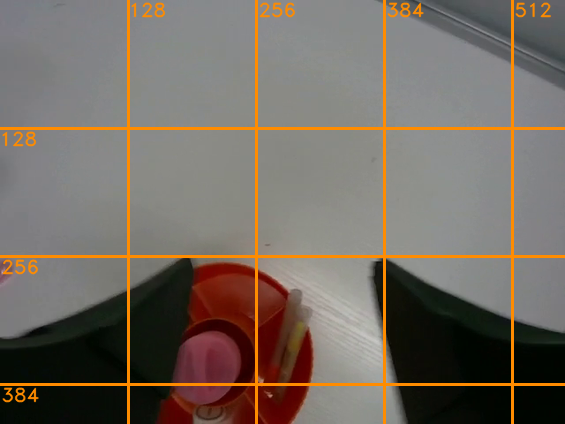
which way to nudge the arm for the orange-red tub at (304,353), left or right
Right, I think.
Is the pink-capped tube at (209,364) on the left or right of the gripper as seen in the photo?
The pink-capped tube at (209,364)? left.
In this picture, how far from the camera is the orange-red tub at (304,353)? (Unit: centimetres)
Maybe 28.3 cm.
